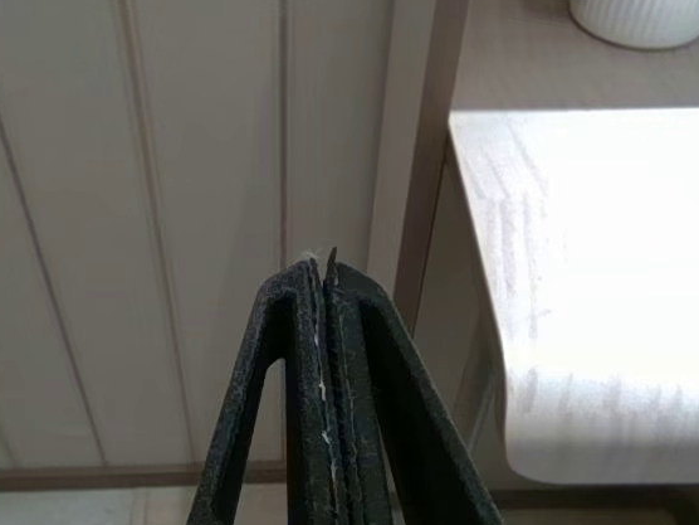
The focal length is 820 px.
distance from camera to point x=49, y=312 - 82 cm
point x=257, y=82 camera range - 66 cm
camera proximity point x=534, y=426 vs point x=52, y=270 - Point x=534, y=426
